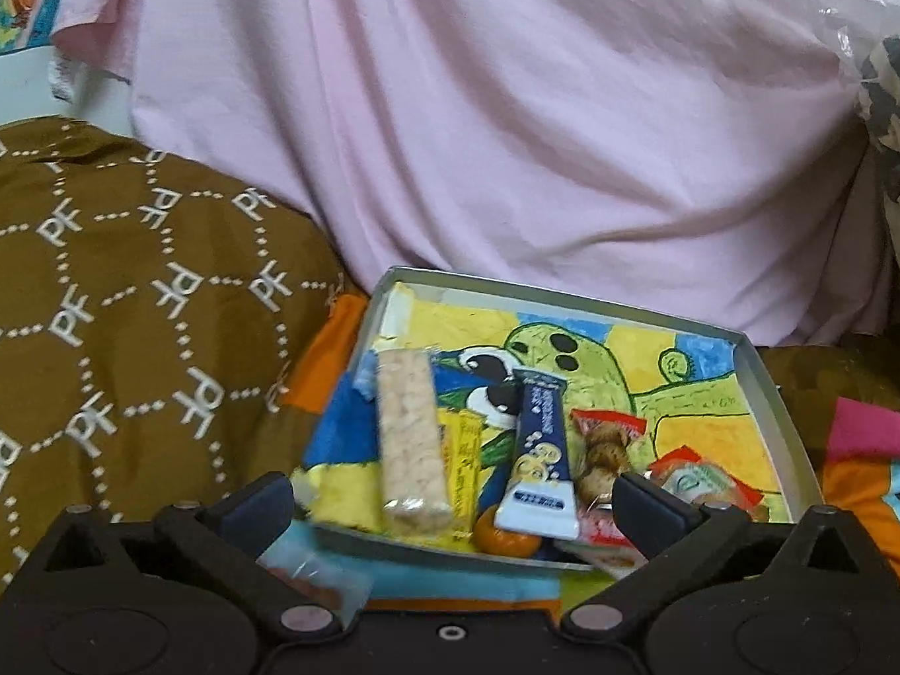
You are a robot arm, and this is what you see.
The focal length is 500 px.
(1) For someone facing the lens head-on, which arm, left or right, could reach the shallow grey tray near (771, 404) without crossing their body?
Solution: left
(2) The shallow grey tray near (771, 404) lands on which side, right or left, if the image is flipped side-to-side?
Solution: left
